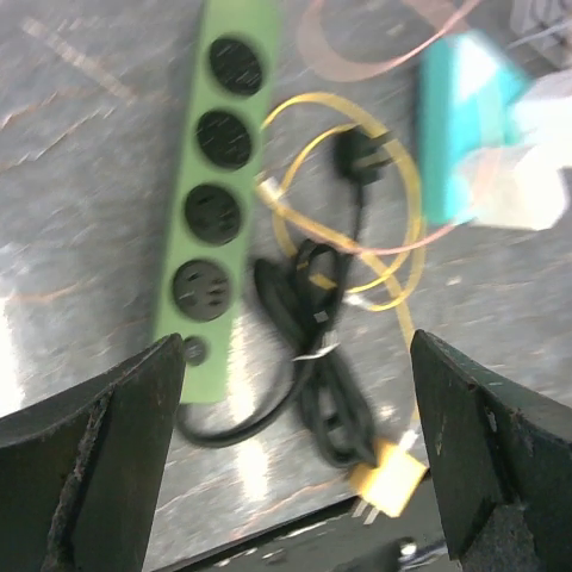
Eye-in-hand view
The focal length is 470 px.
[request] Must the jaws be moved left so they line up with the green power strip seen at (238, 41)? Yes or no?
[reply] Yes.
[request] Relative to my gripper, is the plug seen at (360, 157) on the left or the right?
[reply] Pretty sure it's right.
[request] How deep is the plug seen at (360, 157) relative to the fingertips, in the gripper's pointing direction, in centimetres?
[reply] Around 19.1 cm to go.
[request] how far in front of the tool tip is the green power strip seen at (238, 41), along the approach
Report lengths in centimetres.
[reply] Looks like 20.8 cm.
